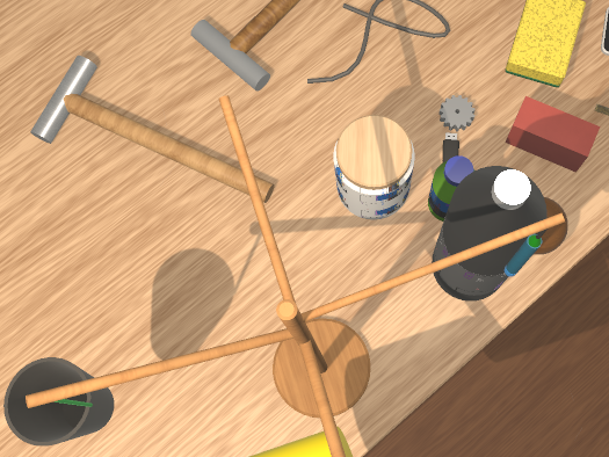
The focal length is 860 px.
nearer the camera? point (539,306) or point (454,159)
point (454,159)

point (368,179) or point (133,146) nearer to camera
point (368,179)

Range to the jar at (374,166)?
approximately 89.5 centimetres

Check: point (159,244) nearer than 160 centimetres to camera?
yes

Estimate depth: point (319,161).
approximately 103.8 centimetres

